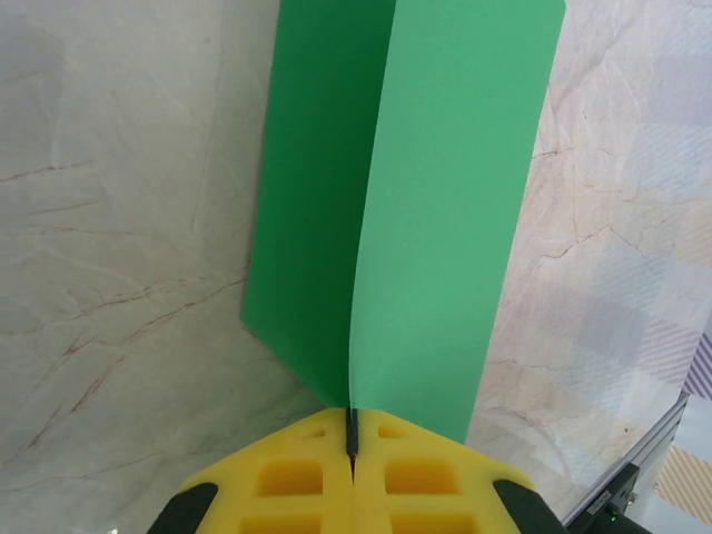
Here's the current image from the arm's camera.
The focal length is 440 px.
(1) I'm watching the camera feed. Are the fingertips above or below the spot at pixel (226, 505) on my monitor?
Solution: Above
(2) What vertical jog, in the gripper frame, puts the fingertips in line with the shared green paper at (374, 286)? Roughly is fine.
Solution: 3 cm up
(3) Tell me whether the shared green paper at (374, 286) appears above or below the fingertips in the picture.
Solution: Above
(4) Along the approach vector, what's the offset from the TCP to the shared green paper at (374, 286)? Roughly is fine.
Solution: 1 cm
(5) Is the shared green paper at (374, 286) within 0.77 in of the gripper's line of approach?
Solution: No
